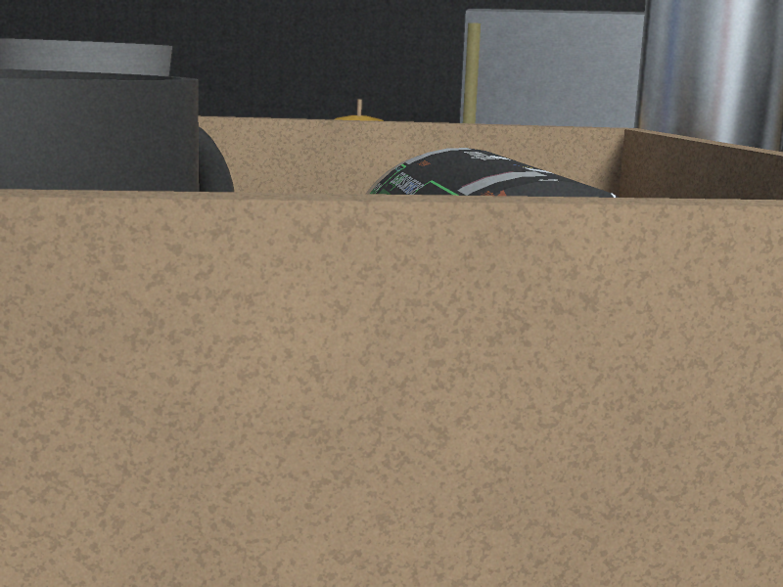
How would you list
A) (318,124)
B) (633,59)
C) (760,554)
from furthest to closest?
(633,59) > (318,124) > (760,554)

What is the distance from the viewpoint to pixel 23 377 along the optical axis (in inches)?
5.28

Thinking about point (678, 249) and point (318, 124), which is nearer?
point (678, 249)

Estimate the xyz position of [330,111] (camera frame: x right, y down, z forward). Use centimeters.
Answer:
(-21.2, -63.4, 338.9)

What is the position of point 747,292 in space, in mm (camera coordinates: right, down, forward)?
(55, 0, 151)

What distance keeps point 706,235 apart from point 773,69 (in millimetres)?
284

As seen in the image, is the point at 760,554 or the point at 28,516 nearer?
the point at 28,516

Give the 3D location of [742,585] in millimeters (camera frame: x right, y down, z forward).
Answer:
(59, 49, 163)

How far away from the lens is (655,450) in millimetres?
154

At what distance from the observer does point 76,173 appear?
0.163 metres

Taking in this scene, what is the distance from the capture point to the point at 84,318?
13.4 cm

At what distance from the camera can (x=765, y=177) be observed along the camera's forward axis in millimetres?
255

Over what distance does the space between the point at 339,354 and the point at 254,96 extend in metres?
3.426

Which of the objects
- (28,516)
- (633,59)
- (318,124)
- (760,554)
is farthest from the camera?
(633,59)

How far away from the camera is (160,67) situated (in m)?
0.470

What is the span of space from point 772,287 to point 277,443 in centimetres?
8.0

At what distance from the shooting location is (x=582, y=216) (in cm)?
14.3

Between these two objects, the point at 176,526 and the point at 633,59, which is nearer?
the point at 176,526

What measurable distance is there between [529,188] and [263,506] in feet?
0.315

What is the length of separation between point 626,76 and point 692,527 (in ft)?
6.385

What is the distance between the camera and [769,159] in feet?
0.831

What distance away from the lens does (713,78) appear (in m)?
0.395

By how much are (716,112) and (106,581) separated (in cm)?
33.0
